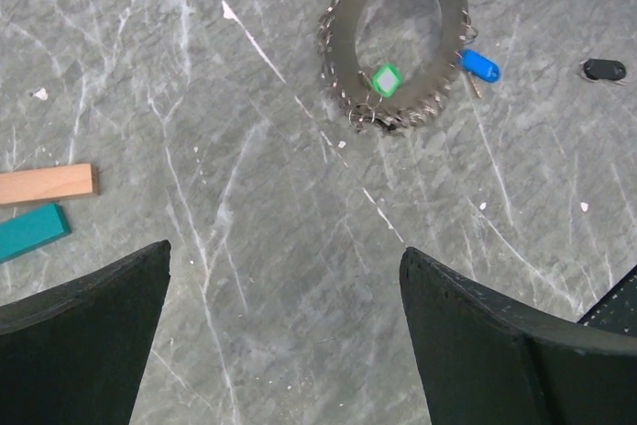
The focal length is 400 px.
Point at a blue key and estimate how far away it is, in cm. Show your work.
Location: (474, 62)
Edges: (461, 55), (499, 77)
Apparent size = √((499 − 461)² + (77 − 55)²) = 44 px
Real size ≈ 4.3 cm
Depth = focal length × real size / apparent size = 400 × 4.3 / 44 = 39.1 cm
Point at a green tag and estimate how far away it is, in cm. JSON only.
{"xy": [385, 81], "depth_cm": 36.6}
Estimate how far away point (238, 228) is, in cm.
33.1
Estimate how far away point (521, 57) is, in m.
0.401
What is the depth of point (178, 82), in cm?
34.8
